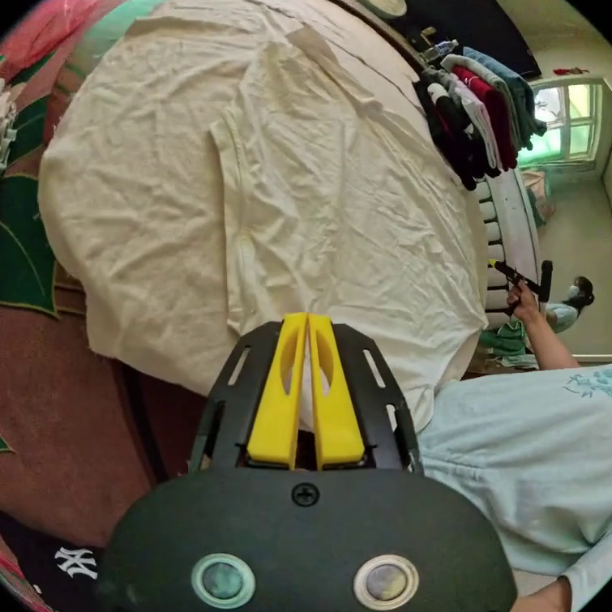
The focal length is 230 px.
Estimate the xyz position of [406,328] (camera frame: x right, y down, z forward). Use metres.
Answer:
(0.148, 0.032, 0.314)

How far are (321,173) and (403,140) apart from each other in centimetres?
28.9

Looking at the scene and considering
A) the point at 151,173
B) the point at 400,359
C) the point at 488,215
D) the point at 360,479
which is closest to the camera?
the point at 360,479

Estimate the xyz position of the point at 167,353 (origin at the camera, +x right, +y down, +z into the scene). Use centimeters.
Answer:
(-9.9, 3.2, 14.3)

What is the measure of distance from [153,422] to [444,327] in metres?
0.496

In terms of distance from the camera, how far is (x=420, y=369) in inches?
13.23

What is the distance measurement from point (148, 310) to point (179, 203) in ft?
0.271

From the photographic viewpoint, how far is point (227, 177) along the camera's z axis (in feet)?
0.511

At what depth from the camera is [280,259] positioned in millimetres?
191

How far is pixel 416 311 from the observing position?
0.333m

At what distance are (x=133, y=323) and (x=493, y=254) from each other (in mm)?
1451

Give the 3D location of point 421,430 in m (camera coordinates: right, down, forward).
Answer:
(0.193, 0.204, 0.313)

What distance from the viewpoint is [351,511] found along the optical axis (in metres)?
0.039

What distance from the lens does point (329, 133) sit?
238 mm

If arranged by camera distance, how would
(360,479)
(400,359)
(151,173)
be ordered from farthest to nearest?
(400,359)
(151,173)
(360,479)

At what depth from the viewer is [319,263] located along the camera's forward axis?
8.63 inches

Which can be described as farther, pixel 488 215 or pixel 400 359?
pixel 488 215

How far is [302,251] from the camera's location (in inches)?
8.10

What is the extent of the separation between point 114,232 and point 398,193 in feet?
1.210

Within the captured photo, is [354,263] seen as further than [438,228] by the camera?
No

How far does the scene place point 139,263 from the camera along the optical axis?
0.133 m

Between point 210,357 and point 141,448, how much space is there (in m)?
0.154

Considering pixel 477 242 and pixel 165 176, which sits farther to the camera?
pixel 477 242
